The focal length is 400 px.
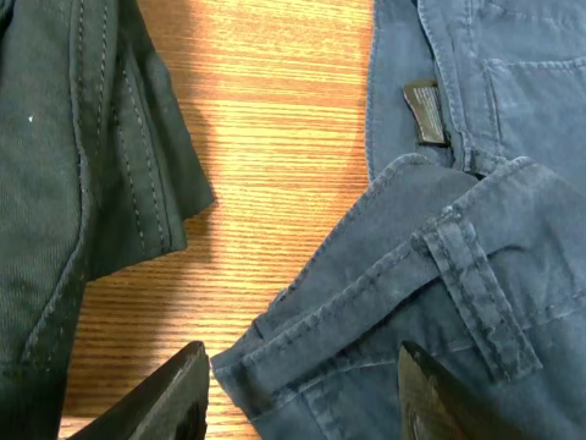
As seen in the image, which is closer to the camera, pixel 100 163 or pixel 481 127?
pixel 100 163

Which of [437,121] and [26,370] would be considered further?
[437,121]

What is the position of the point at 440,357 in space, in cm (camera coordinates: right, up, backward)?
(3.6, -3.4, -9.6)

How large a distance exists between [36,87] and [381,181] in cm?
9.5

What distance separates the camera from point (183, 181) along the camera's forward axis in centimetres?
14.3

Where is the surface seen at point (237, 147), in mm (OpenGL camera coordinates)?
(-24, 31, -171)

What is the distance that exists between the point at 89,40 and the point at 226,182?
6.8 cm

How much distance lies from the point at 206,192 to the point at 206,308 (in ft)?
0.15

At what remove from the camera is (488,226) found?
3.55 inches

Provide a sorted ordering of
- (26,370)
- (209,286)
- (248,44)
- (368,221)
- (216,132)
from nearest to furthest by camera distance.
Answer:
(26,370) < (368,221) < (209,286) < (216,132) < (248,44)

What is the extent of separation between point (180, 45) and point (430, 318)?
0.536ft

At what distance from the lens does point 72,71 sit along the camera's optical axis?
4.29 inches

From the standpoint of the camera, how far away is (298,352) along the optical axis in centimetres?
10.5

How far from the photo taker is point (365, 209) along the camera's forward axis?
109mm

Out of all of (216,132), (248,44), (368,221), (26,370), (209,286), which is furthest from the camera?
(248,44)

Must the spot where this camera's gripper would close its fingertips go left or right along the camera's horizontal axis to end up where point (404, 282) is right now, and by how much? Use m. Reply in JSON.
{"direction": "right", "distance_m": 0.024}

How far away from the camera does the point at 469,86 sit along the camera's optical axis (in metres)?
0.19

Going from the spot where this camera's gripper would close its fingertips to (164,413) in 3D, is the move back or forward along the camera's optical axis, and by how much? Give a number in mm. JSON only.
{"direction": "back", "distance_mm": 28}

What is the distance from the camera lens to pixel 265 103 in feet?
0.60

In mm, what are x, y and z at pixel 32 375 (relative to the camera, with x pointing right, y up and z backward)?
(-56, -33, -86)

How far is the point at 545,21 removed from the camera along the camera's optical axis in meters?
0.22

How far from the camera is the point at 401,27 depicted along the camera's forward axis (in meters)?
0.20

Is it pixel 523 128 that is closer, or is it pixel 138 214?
pixel 138 214

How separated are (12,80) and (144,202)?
0.05 m

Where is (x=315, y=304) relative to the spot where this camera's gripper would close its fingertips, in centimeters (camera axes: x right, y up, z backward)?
(0.4, 1.1, -1.3)

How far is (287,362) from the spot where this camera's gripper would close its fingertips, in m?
0.01

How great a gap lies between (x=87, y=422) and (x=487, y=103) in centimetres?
20.9
